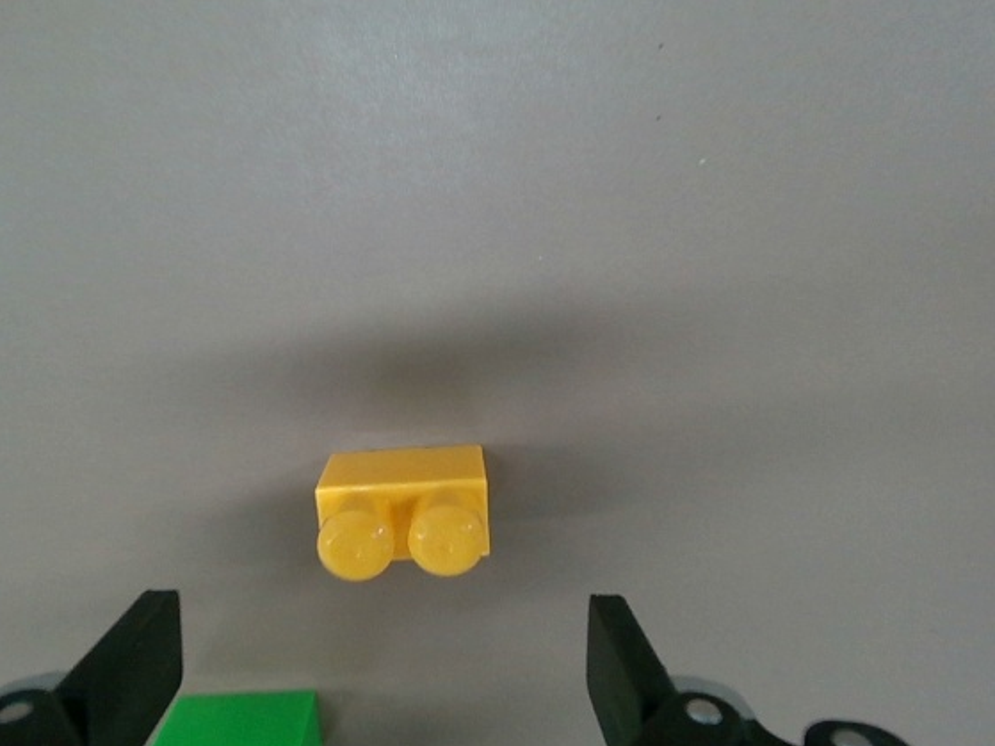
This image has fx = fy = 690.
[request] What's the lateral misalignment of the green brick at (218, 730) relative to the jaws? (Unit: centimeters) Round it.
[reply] 8 to the left
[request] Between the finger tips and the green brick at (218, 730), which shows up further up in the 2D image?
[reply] The finger tips.
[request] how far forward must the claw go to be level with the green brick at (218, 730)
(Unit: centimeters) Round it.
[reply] 12
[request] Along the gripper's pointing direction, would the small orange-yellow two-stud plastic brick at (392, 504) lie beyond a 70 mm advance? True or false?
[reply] True.
